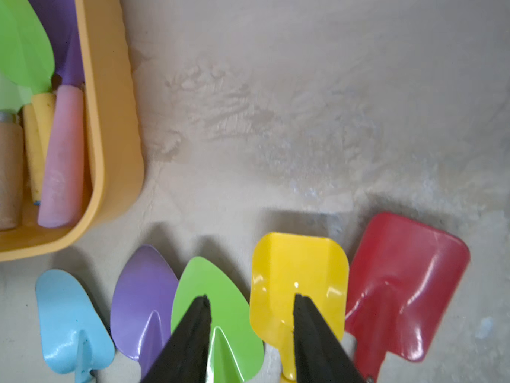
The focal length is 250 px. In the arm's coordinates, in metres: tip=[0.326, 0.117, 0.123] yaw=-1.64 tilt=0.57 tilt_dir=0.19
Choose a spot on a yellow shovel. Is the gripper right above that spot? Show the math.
Yellow shovel: at (297, 264)
Spot straight below the gripper: (272, 254)
Error right in the picture ≈ 0.019 m
Error up in the picture ≈ -0.007 m
Picture right, in the arm's axes = (cos(yaw), sin(yaw)) = (cos(-1.64), sin(-1.64)) = (-0.069, -0.998)
Picture up, in the arm's axes = (-sin(yaw), cos(yaw)) = (0.998, -0.069)
Move = error right × picture right + error up × picture up = 0.019 × (-0.069, -0.998) + (-0.007) × (0.998, -0.069) = (-0.008, -0.018) m
Target = tip + move = (0.326, 0.117) + (-0.008, -0.018) = (0.318, 0.099) m
Length of the move = √((-0.008)² + (-0.018)²) = 0.01970 m
Lined up (within 0.02 m)? 0.01970 < 0.02, so yes
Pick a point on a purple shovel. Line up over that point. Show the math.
Purple shovel: at (144, 294)
Spot straight below the gripper: (272, 254)
Error right in the picture ≈ -0.109 m
Error up in the picture ≈ -0.038 m
Picture right, in the arm's axes = (cos(yaw), sin(yaw)) = (cos(-1.64), sin(-1.64)) = (-0.069, -0.998)
Picture up, in the arm's axes = (-sin(yaw), cos(yaw)) = (0.998, -0.069)
Move = error right × picture right + error up × picture up = -0.109 × (-0.069, -0.998) + (-0.038) × (0.998, -0.069) = (-0.030, 0.111) m
Target = tip + move = (0.326, 0.117) + (-0.030, 0.111) = (0.296, 0.228) m
Length of the move = √((-0.030)² + 0.111²) = 0.115 m
Lined up to begin with (within 0.02 m)? 0.115 ≥ 0.02, so no
